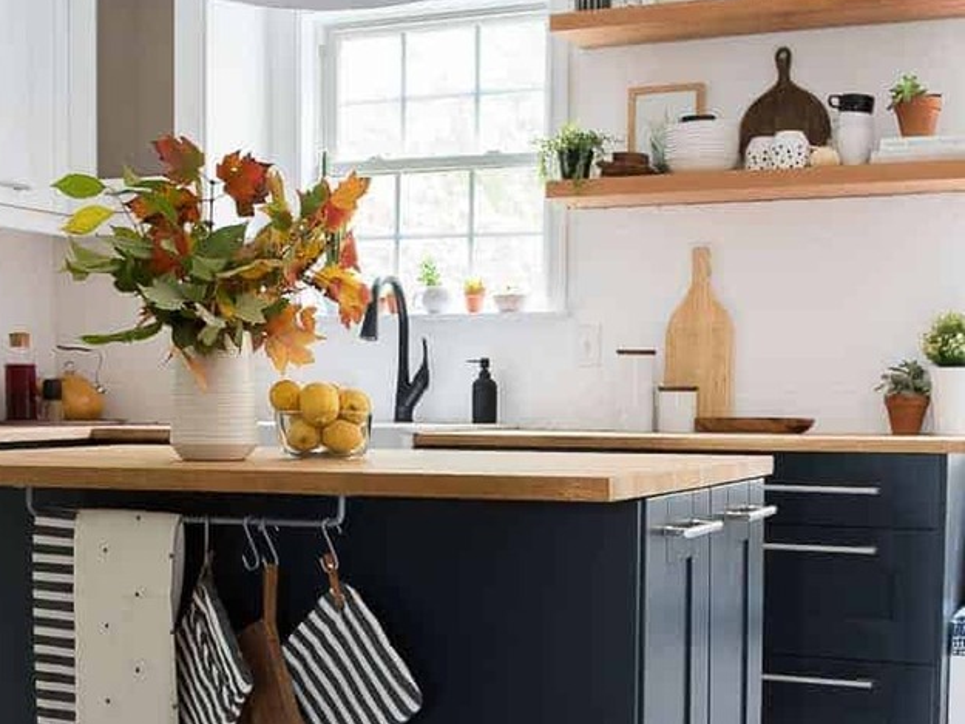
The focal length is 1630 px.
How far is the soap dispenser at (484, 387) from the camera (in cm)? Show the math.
Endpoints: (484, 357), (484, 425)
True span ≈ 20.5 cm
Span in pixels = 425 - 357 = 68 px
Depth = focal length * true span / span in pixels = 1630 * 20.5 / 68 = 491.4 cm
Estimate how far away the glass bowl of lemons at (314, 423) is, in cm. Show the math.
Endpoints: (272, 410), (371, 410)
True span ≈ 15.8 cm
Span in pixels = 371 - 272 = 99 px
Depth = focal length * true span / span in pixels = 1630 * 15.8 / 99 = 260.1 cm
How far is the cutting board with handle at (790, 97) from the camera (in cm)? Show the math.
Endpoints: (788, 47), (741, 159)
True span ≈ 33.6 cm
Span in pixels = sqrt((788 - 741)^2 + (159 - 47)^2) = 121 px
Depth = focal length * true span / span in pixels = 1630 * 33.6 / 121 = 452.6 cm
